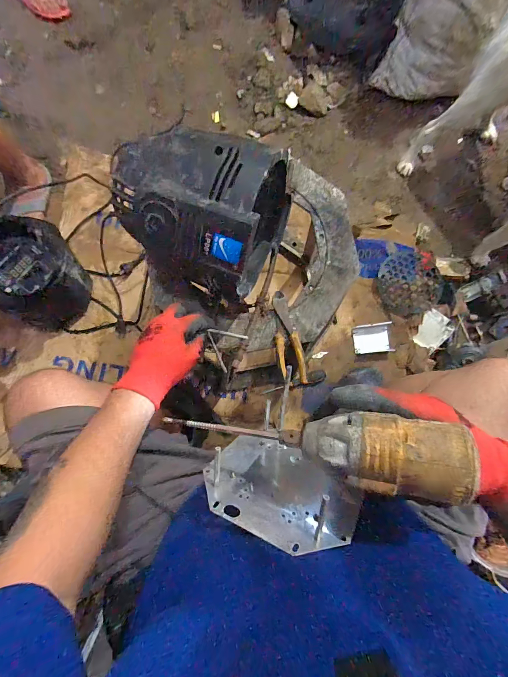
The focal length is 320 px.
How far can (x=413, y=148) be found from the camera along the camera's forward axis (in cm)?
105.5

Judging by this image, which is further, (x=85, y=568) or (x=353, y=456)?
(x=85, y=568)

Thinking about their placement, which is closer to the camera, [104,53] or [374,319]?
[374,319]

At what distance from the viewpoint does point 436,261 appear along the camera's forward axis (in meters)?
0.993

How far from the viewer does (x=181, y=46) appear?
112.7 cm

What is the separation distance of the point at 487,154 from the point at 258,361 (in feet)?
3.252

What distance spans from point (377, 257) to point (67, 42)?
116.8cm

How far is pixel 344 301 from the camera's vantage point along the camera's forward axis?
0.985 m

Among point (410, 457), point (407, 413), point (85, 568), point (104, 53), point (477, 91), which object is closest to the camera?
point (410, 457)

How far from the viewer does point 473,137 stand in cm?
106.9

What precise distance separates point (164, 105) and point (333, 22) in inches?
24.51

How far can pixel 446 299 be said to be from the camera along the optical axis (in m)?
0.953

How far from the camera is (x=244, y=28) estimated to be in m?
1.159

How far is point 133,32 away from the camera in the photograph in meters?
1.105

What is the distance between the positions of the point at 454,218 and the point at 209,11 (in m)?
1.070

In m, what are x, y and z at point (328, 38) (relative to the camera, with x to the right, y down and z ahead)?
(0.251, -1.001, 1.170)

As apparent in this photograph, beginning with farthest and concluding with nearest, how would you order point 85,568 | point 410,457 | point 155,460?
point 155,460, point 85,568, point 410,457

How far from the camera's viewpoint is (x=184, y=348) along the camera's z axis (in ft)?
1.459

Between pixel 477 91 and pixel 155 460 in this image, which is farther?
pixel 477 91

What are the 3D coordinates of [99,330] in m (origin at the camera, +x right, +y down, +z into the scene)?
(-0.440, -0.014, 0.906)

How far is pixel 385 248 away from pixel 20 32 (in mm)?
1300

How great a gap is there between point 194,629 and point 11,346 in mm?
865

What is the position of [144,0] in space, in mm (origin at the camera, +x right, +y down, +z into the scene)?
(-372, -1132, 1174)
